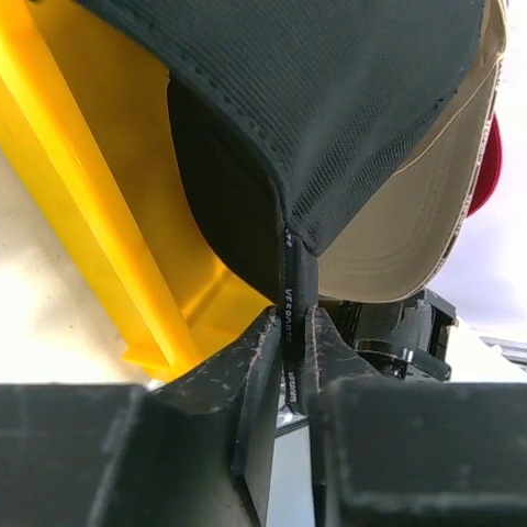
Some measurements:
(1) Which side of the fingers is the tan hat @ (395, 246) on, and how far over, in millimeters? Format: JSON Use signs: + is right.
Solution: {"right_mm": 55}
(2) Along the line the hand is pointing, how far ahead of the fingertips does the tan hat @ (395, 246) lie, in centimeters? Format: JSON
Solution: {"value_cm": 8.8}
